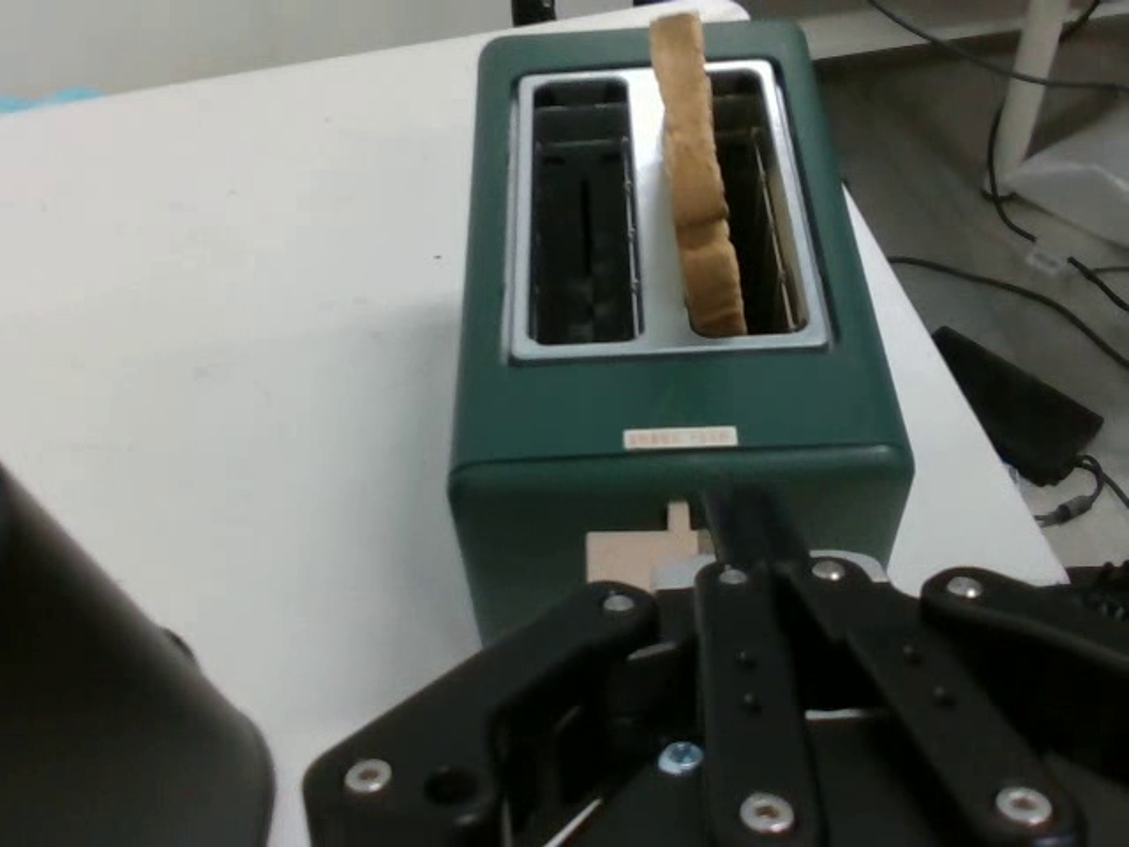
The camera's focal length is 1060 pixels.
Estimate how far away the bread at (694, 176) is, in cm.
29.4
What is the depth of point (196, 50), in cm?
116.9
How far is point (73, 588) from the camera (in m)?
0.283
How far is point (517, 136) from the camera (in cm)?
38.2
